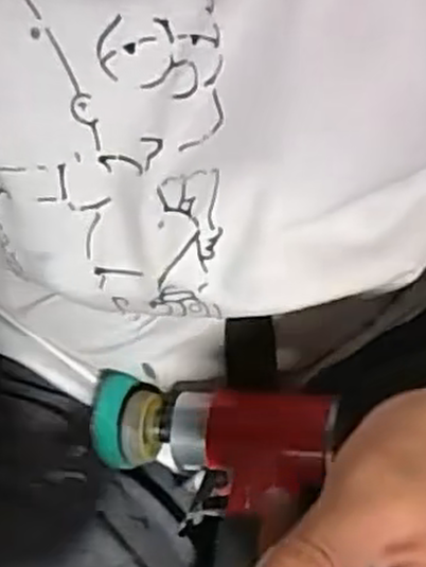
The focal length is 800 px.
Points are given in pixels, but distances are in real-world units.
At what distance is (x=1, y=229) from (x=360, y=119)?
0.134 m

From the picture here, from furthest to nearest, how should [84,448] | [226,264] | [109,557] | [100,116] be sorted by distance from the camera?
[84,448], [109,557], [226,264], [100,116]

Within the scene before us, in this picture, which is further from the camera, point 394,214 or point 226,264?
point 394,214

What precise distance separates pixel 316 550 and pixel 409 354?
0.603 feet

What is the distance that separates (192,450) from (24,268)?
11.4 cm

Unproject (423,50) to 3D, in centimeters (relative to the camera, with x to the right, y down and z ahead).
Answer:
(6.5, -7.2, 25.1)

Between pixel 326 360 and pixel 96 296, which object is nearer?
pixel 96 296

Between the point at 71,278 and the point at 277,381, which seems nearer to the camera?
the point at 71,278

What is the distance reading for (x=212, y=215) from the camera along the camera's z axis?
28.2 centimetres

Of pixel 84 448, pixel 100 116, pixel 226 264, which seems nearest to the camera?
pixel 100 116

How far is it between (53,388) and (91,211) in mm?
128

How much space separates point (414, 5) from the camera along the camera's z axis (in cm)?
23.4

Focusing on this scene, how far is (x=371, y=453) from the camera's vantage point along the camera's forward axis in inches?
8.65

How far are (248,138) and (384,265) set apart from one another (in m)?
0.106

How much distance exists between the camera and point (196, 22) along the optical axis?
23.3 centimetres

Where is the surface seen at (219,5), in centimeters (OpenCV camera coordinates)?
(0.2, -7.5, 22.5)

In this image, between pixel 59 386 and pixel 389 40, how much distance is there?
0.223m

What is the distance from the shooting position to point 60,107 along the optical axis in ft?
0.849

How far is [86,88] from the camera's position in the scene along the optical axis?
0.255 meters

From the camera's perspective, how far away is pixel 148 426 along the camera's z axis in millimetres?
373

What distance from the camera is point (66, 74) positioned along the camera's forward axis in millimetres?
252

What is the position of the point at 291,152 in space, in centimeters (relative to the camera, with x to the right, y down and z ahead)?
(2.7, -4.5, 28.0)

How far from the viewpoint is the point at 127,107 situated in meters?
0.258
